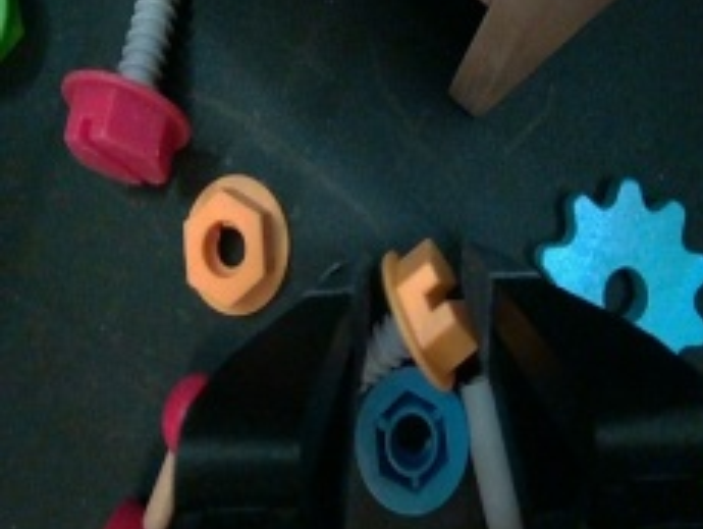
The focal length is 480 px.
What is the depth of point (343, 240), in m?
0.129
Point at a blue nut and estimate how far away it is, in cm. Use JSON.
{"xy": [411, 438], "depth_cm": 12.6}
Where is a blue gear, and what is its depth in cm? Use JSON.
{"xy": [625, 233], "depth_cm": 13.1}
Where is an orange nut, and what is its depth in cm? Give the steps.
Pixel: (209, 215)
Endpoints: (184, 244), (288, 244)
Apparent size = 288 - 184 = 104 px
Actual size ≈ 2.6 cm
Distance = focal length * actual size / apparent size = 480 * 2.6 / 104 = 12.0 cm
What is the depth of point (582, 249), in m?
0.131
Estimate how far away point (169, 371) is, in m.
0.130
